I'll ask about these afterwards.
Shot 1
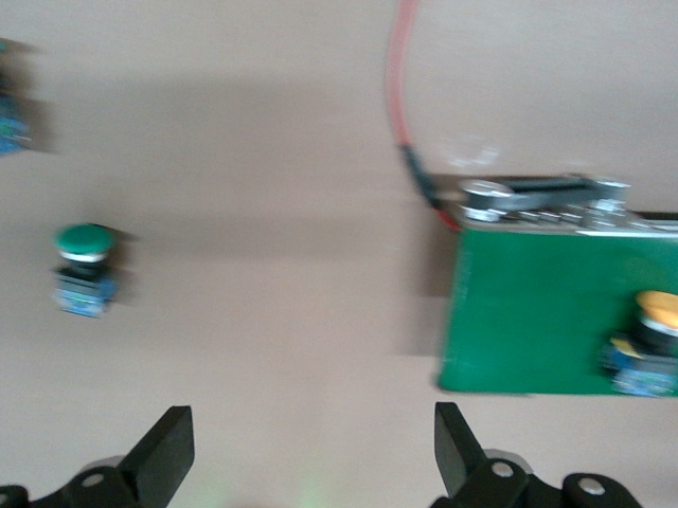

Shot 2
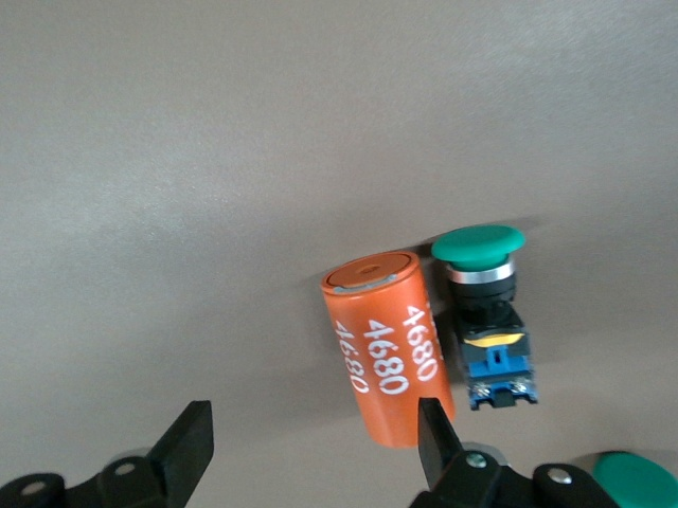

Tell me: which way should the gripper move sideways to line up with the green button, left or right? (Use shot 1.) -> left
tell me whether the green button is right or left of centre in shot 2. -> right
